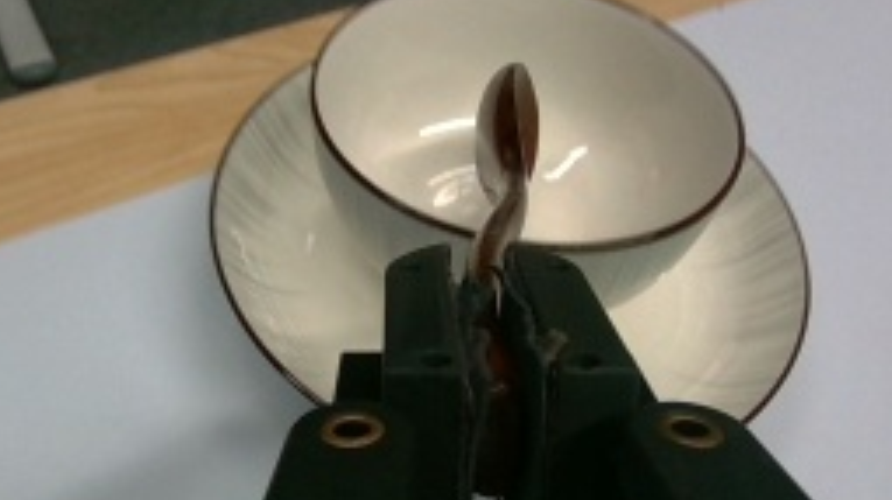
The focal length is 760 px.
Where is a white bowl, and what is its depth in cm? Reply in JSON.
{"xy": [638, 117], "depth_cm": 22.9}
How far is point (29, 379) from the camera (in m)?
0.217
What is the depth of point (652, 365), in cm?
22.3
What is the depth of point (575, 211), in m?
0.234
